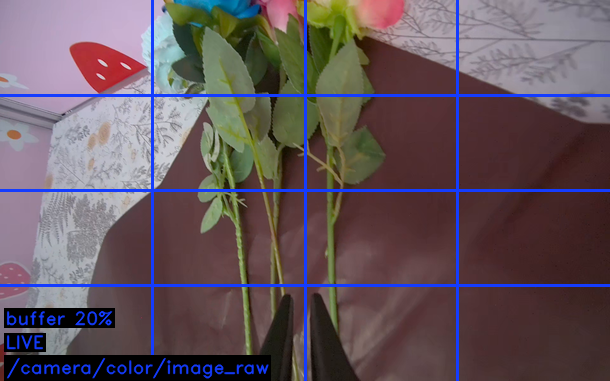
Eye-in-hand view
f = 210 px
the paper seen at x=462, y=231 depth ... 5.1 inches
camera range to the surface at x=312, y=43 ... 6.3 inches
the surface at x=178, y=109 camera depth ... 10.8 inches
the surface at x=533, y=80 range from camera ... 4.9 inches
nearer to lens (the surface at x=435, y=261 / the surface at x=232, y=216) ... The surface at x=435, y=261
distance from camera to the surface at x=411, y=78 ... 6.0 inches
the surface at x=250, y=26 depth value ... 6.6 inches
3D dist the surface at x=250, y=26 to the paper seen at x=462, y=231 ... 7.9 inches
